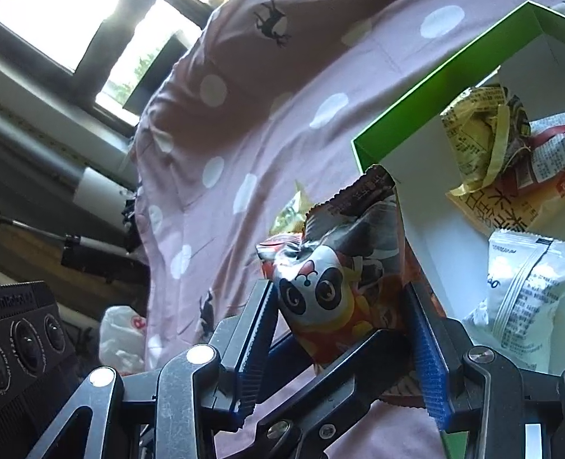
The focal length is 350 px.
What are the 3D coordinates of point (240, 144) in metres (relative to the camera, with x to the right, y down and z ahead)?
(-0.086, -0.167, 0.672)

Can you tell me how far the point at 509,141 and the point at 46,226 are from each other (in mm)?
1820

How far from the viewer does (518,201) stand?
6.94 inches

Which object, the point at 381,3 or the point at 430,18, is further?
the point at 381,3

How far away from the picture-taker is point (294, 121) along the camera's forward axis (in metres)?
0.536

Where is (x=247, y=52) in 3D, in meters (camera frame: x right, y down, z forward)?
(-0.078, -0.342, 0.614)

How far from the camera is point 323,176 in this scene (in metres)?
0.413

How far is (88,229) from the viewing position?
1441 millimetres

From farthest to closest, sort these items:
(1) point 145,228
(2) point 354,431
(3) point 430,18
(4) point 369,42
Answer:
1. (1) point 145,228
2. (4) point 369,42
3. (3) point 430,18
4. (2) point 354,431

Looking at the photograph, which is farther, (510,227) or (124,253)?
(124,253)

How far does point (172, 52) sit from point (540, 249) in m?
1.468

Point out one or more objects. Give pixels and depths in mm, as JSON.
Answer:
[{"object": "green box", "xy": [453, 81], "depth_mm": 232}]

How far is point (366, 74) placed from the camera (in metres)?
0.438

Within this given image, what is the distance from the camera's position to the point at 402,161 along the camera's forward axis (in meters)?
0.288

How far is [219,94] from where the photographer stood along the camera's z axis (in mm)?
682

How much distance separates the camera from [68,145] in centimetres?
133.6

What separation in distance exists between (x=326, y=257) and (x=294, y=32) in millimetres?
583

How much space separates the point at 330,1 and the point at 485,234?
0.497 m
